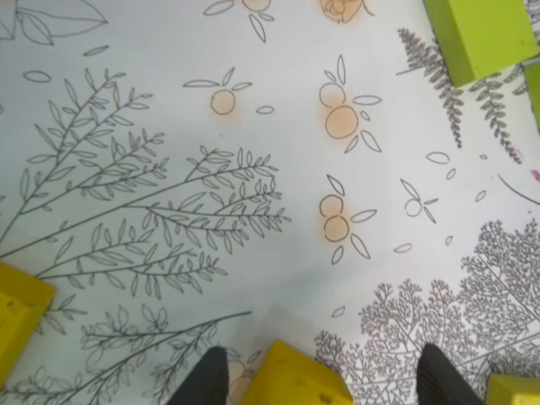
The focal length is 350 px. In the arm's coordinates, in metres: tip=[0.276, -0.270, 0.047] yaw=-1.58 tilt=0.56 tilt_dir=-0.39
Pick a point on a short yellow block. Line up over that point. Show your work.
Short yellow block: at (289, 404)
Where the gripper would land: (296, 317)
Gap right in the image: about -0.005 m
Gap up in the image: about -0.020 m
Image right, in the arm's axes = (cos(yaw), sin(yaw)) = (cos(-1.58), sin(-1.58)) = (-0.009, -1.000)
Image up, in the arm's axes = (-sin(yaw), cos(yaw)) = (1.000, -0.009)
Move = gap right * image right + gap up * image up = -0.005 * (-0.009, -1.000) + (-0.020) * (1.000, -0.009) = (-0.020, 0.005) m
Target = tip + move = (0.276, -0.270) + (-0.020, 0.005) = (0.256, -0.265) m
Length of the move = sqrt((-0.020)^2 + 0.005^2) = 0.021 m
Already lined up (within 0.02 m)? 0.021 >= 0.02, so no
